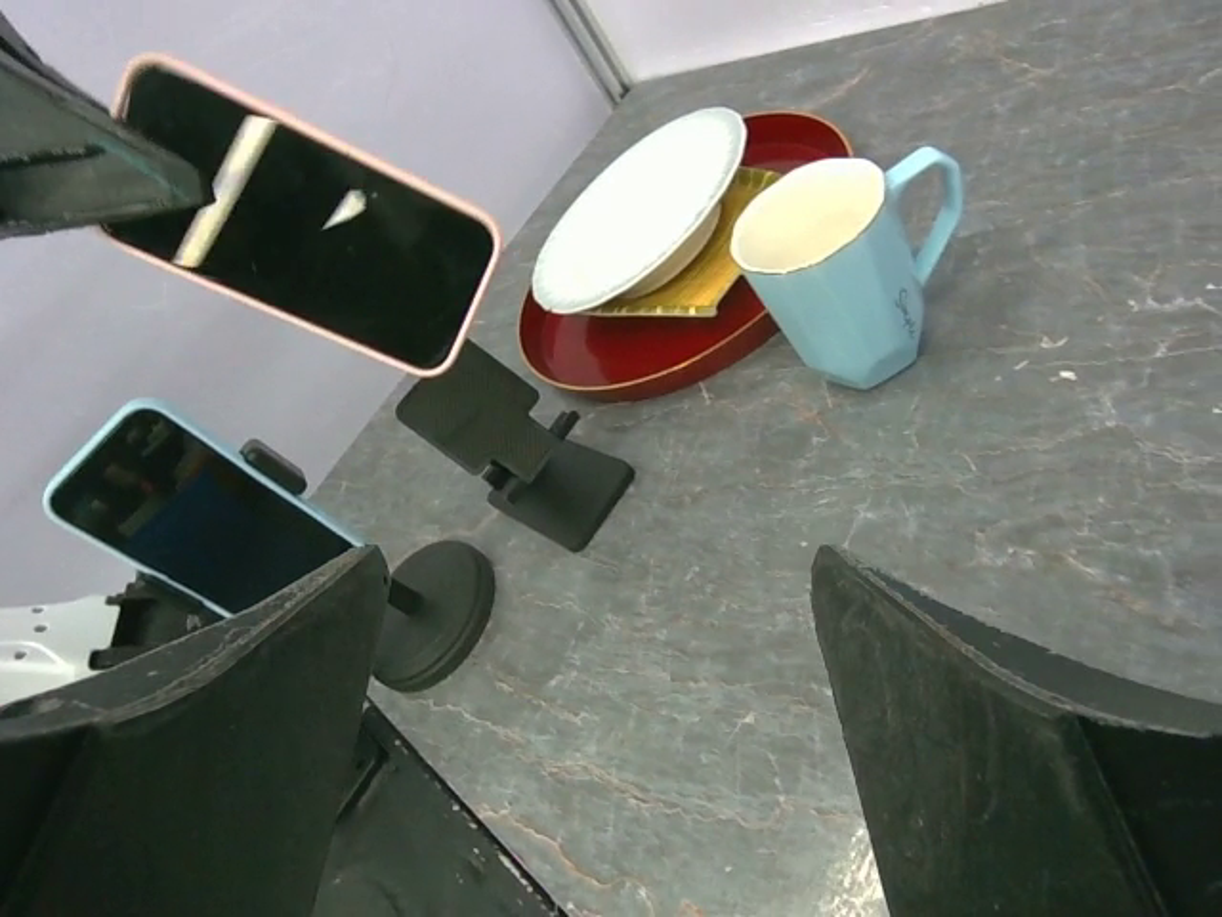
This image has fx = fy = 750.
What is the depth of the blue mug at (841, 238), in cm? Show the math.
Actual size ≈ 10.6 cm
Edges: (803, 360), (866, 162)
Size in pixels = √((866 − 803)² + (360 − 162)²) = 208 px
Depth = focal length × actual size ÷ size in pixels = 750 × 10.6 ÷ 208 = 38.2 cm
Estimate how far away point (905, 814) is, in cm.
10.4
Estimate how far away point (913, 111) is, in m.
0.56
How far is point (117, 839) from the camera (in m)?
0.07
